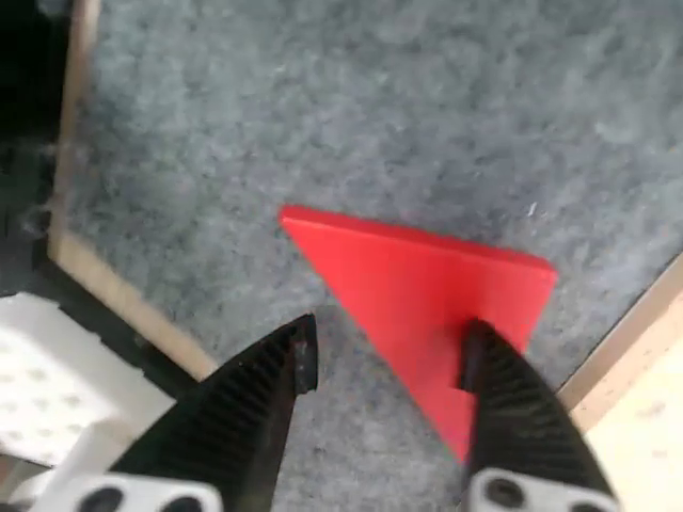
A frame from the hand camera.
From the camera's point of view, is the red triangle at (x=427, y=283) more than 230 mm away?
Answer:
nope
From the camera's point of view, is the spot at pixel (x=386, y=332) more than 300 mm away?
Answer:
nope
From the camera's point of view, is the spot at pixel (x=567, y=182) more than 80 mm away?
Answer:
yep
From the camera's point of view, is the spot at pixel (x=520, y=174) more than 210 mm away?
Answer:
nope
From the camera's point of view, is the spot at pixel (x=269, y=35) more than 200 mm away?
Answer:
nope
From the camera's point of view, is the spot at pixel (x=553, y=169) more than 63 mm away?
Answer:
yep
